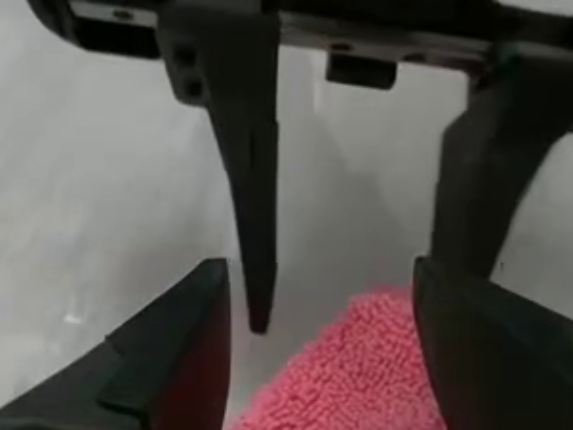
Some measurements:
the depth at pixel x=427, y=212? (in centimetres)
20.7 cm.
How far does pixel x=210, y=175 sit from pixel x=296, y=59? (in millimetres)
79 mm.
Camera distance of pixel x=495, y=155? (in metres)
0.147 m.
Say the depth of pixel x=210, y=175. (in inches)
8.6 in.
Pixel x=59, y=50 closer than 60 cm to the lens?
Yes.
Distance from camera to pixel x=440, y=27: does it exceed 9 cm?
Yes.
